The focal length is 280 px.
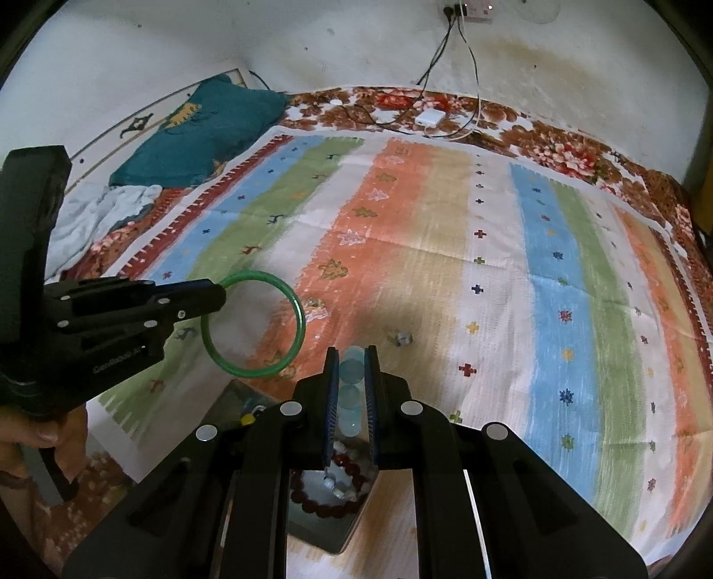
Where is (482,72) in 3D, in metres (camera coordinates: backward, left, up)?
(-0.650, -0.446, 0.768)

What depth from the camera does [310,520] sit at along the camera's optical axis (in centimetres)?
17.8

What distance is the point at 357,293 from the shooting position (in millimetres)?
345

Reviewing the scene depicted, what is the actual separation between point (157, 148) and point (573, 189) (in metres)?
1.170

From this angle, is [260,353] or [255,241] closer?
[260,353]

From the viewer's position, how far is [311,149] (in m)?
0.641

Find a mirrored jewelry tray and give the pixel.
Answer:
(312, 530)

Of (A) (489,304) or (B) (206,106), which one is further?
(B) (206,106)

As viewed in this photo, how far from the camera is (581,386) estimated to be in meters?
0.235

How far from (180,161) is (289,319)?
608 millimetres

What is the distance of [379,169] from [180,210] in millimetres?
458

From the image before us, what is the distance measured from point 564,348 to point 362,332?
262 millimetres

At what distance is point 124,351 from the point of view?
81mm

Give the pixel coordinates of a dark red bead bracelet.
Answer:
(312,506)

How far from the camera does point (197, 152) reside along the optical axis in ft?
1.902

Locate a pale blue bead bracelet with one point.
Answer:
(350,372)

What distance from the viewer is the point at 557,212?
1.458 ft

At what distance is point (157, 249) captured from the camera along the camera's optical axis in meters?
0.431

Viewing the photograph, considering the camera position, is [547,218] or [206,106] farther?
[206,106]

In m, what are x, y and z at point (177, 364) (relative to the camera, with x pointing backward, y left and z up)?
(-0.279, 0.220, -0.089)
